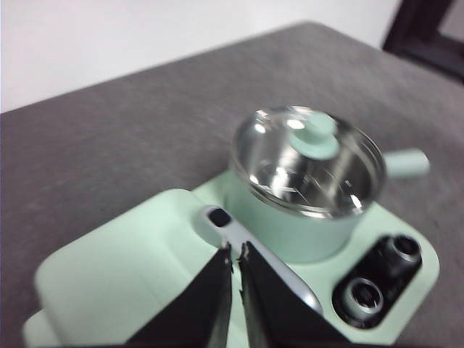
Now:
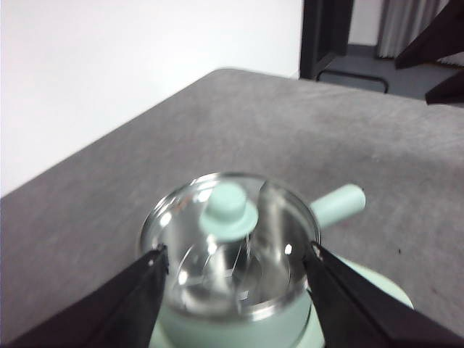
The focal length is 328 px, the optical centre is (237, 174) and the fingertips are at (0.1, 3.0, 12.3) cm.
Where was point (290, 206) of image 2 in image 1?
[361, 151]
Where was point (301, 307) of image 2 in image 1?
[346, 227]
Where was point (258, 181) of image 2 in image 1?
[339, 124]
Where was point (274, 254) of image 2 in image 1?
[329, 189]
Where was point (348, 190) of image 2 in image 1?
[414, 152]
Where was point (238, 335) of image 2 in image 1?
[292, 224]
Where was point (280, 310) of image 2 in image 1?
[331, 218]
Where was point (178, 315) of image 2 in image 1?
[256, 193]
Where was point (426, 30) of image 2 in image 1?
out of view
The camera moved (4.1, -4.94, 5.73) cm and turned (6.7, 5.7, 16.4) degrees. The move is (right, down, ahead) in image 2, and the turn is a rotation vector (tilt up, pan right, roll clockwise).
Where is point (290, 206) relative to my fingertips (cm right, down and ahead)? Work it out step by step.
Same point in image 1: (361, 151)
Lens distortion: small
Corrected for the turn = (361, 151) rotated by (-6.7, -5.7, -16.4) degrees = (319, 161)
Parallax in y = 161 - 206 = -45 px
Pixels from centre = 161 - 174 = -13 px
Depth = (focal length * move down - pixels from centre * move ahead) / parallax = (328 * (-4.94) - (-13) * 5.73) / (-45) = (-1620.32 - (-74.49)) / (-45) = -1545.83 / (-45) = 34.4 cm
Right of the camera = (x - centre x) * depth / focal length = (290 - 237) * 34.4 / 328 = 5.6 cm
Down from the camera = (y - centre y) * depth / focal length = (206 - 174) * 34.4 / 328 = 3.4 cm
From the fingertips = (right, down, depth) - fingertips = (5.6, 3.4, 34.4) - (0.1, 3.0, 12.3) = (5.5, 0.4, 22.1) cm
Between the fingers? no
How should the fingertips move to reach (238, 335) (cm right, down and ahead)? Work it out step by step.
Same point in image 1: (292, 224)
Lens distortion: small
Corrected for the turn = (292, 224) rotated by (-6.7, -5.7, -16.4) degrees = (278, 249)
Parallax in y = 249 - 335 = -86 px
Pixels from centre = 249 - 174 = 75 px
Depth = (focal length * move down - pixels from centre * move ahead) / parallax = (328 * (-4.94) - 75 * 5.73) / (-86) = (-1620.32 - 429.75) / (-86) = -2050.07 / (-86) = 23.8 cm
Right of the camera = (x - centre x) * depth / focal length = (238 - 237) * 23.8 / 328 = 0.1 cm
Down from the camera = (y - centre y) * depth / focal length = (335 - 174) * 23.8 / 328 = 11.7 cm
From the fingertips = (right, down, depth) - fingertips = (0.1, 11.7, 23.8) - (0.1, 3.0, 12.3) = (0.0, 8.7, 11.5) cm
Between the fingers? no
